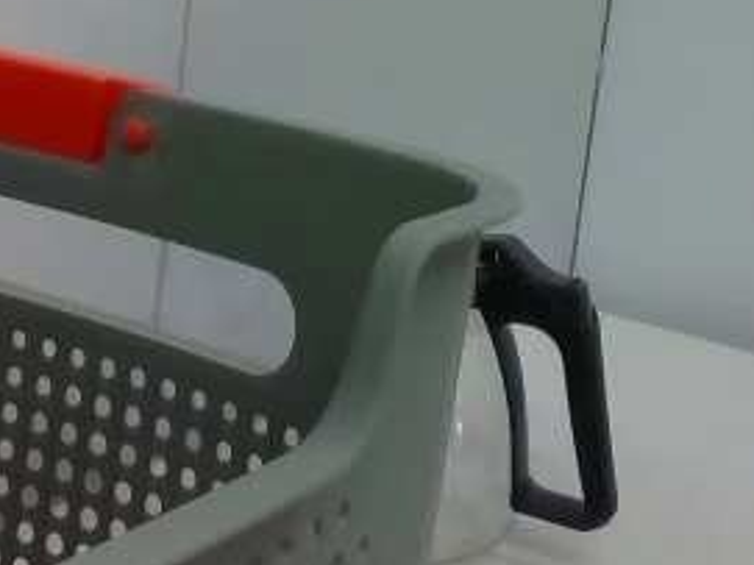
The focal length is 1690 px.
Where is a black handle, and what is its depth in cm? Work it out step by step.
Location: (516, 288)
Endpoints: (525, 247), (576, 529)
Span in pixels = √((576 - 525)² + (529 - 247)²) = 287 px
True span ≈ 10.6 cm
Depth = focal length · true span / span in pixels = 1690 · 10.6 / 287 = 62.4 cm
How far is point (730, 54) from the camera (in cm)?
97.5
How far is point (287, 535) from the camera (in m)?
0.294
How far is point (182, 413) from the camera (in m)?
0.427
